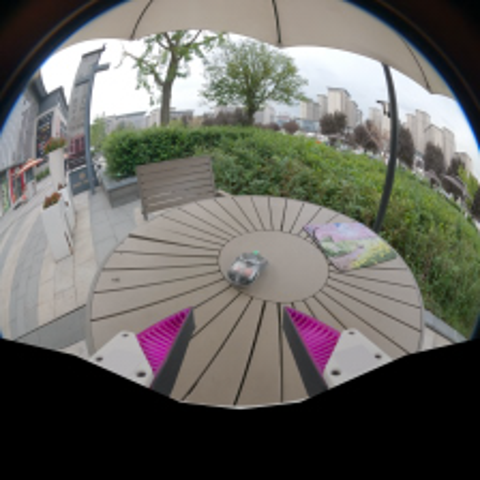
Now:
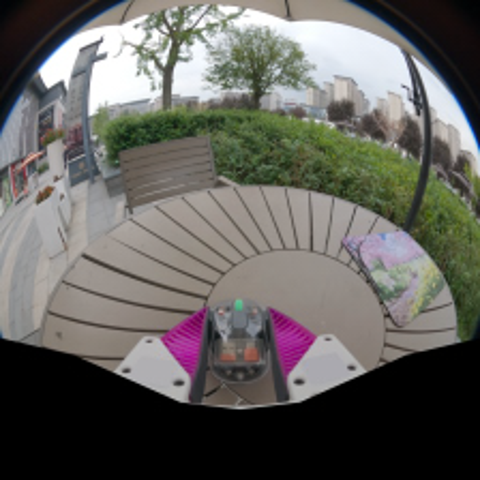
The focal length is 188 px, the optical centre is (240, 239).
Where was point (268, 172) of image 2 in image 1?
[260, 186]
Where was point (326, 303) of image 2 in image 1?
[287, 254]
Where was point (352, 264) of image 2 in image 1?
[308, 238]
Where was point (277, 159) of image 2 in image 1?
[268, 174]
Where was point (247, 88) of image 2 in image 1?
[241, 104]
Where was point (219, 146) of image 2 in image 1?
[215, 162]
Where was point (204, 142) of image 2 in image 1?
[206, 160]
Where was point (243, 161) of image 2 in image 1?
[237, 176]
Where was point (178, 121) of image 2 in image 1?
[177, 137]
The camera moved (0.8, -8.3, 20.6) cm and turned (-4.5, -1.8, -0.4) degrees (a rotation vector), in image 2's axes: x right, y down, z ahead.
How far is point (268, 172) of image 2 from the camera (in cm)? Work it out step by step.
Match in image 1: (260, 186)
Lens distortion: small
With the camera's turn undone = (260, 186) rotated by (4.5, 1.8, 0.4) degrees = (267, 170)
Shift in y = 170 - 172 = -2 px, too small to triangulate
Depth by eye ≈ 206.0 cm
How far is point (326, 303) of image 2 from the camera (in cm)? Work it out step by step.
Match in image 1: (287, 254)
Lens distortion: too large to triangulate
Depth by eye ≈ 22.3 cm
